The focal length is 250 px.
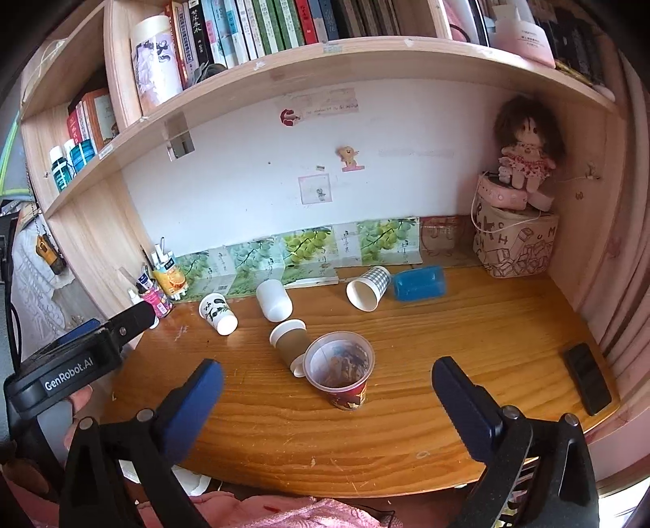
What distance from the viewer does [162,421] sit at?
6.4 centimetres

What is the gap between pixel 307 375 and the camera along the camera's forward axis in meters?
0.297

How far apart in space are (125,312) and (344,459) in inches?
12.89

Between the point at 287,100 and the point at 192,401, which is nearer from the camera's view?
the point at 192,401

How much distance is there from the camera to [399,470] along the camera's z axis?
0.267m

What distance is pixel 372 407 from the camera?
1.165ft

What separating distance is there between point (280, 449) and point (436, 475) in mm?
233

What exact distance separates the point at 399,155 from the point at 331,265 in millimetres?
328

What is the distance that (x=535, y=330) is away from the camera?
1.223 ft

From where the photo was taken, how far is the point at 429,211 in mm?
567

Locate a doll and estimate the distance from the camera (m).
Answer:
(525, 162), 0.355 m

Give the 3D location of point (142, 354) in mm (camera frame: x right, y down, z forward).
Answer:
(-504, 185, 525)

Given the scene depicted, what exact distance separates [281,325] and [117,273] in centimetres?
51.7

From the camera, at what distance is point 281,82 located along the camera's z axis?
0.258 m

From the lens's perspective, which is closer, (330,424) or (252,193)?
(330,424)

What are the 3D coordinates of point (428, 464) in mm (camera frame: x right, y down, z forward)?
(139, 248, 264)

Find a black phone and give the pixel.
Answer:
(586, 377)

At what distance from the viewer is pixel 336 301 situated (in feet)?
1.824

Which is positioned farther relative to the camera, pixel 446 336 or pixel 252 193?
pixel 252 193
